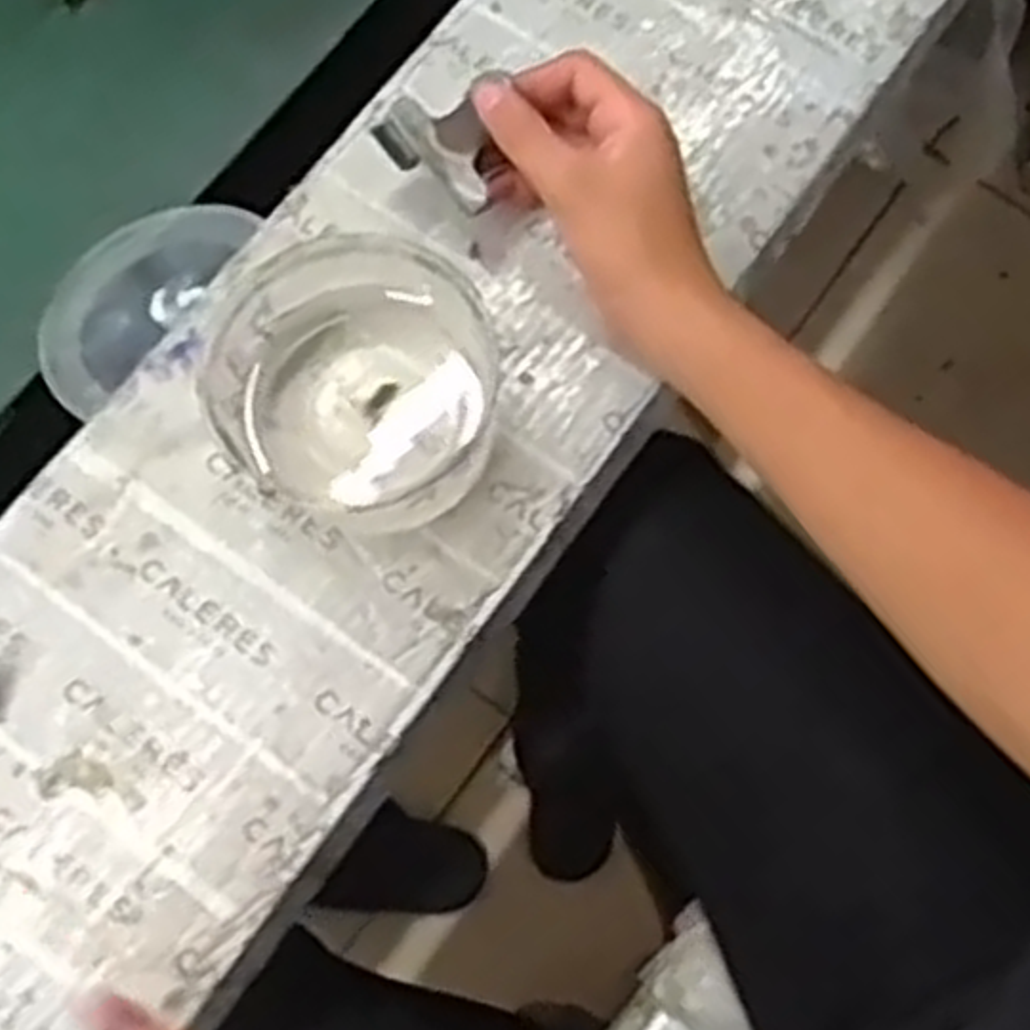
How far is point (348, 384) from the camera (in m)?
0.553
